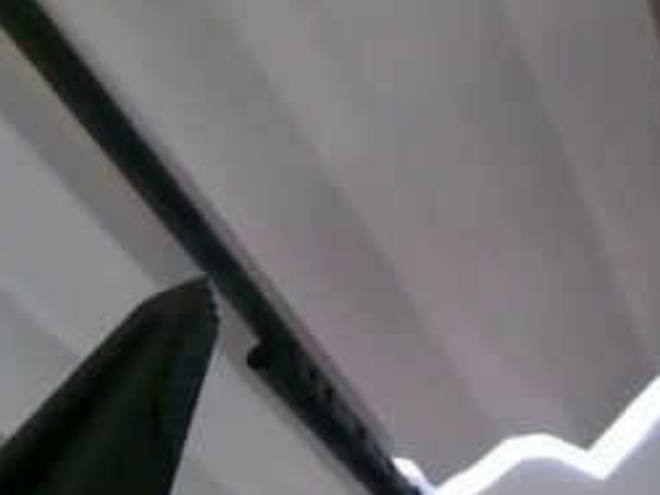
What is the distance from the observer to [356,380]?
44.26 inches

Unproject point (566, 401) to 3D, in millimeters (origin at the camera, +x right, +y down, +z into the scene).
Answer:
(336, 219, 1167)

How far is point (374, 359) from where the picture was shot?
1.126 metres

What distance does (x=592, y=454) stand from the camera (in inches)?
45.61

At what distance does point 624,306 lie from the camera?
3.792ft

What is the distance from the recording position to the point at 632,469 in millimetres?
1115

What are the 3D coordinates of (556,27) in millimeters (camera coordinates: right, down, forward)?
(254, -244, 953)

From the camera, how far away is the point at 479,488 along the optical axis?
3.994 ft

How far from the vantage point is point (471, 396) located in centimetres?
118.2

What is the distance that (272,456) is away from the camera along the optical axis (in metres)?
1.152

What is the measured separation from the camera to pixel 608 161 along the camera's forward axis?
1.046 meters

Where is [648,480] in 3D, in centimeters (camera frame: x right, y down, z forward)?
(43.3, 31.8, 109.4)
